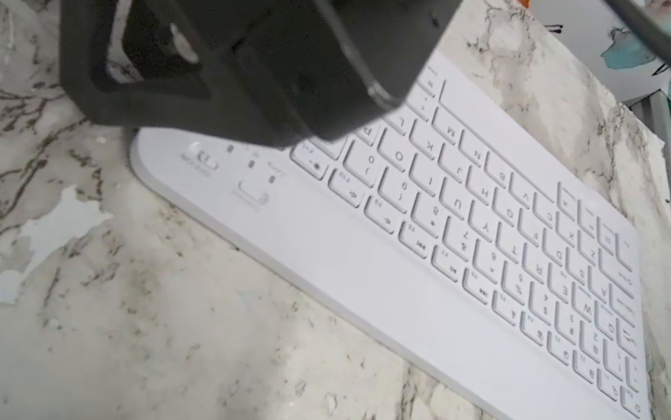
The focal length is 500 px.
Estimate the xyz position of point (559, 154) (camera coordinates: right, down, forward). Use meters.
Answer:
(0.138, -0.032, 0.294)

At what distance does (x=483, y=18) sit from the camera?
0.31 metres

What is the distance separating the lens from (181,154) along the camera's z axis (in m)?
0.16

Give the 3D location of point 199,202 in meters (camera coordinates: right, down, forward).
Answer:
(-0.040, -0.002, 0.155)

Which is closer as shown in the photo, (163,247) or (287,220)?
(163,247)

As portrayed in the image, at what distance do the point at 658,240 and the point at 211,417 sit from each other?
0.31 m

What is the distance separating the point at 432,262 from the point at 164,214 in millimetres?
102

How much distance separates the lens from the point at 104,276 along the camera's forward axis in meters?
0.14

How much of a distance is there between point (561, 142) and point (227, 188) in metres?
0.23

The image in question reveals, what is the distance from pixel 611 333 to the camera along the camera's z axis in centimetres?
24.3

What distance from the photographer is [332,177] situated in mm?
187

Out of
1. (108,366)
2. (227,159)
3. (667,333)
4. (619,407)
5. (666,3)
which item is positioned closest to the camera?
(108,366)

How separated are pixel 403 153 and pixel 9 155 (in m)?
0.14

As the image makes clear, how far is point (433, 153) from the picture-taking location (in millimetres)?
225

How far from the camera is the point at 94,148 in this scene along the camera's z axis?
150 mm

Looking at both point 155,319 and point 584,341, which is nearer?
point 155,319

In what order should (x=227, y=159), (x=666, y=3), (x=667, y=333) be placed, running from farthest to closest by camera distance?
(x=666, y=3) → (x=667, y=333) → (x=227, y=159)

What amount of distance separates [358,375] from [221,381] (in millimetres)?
46

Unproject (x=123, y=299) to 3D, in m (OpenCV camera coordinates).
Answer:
(-0.056, 0.022, 0.138)

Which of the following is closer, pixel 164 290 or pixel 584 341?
pixel 164 290

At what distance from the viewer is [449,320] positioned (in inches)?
7.46

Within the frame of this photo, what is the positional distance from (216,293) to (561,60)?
1.012ft

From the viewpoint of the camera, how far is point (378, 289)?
0.18 metres
